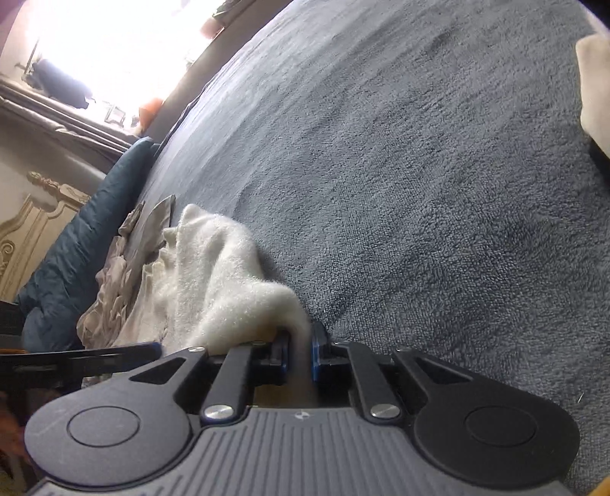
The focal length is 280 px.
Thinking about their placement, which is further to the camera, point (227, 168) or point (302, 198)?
point (227, 168)

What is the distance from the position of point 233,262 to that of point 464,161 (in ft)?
0.461

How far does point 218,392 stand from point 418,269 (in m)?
0.100

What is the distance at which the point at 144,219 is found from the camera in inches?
27.57

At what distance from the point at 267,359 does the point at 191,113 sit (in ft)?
3.872

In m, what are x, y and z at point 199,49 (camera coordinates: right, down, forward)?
(-0.874, -1.784, 1.763)

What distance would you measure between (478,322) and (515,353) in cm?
2.1

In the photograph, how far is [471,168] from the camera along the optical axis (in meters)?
0.119

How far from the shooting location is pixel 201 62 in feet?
4.730

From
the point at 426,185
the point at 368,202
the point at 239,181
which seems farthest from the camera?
the point at 239,181

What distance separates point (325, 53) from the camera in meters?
0.293

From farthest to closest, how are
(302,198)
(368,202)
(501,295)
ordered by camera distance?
(302,198)
(368,202)
(501,295)

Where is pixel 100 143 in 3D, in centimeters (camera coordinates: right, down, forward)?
(-145.2, -85.4, 151.4)

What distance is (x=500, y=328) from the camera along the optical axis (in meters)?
0.088

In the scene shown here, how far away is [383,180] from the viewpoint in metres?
0.159

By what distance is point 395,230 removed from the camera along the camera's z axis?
141 mm

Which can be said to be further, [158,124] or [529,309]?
[158,124]

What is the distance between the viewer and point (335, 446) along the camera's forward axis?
4.8cm

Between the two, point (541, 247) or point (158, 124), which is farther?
point (158, 124)

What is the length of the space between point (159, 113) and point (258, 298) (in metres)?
2.166

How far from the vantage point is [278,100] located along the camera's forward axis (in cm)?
32.6

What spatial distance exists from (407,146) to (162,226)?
448mm

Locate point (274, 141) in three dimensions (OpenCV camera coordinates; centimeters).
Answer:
(-3.2, -13.0, 28.4)
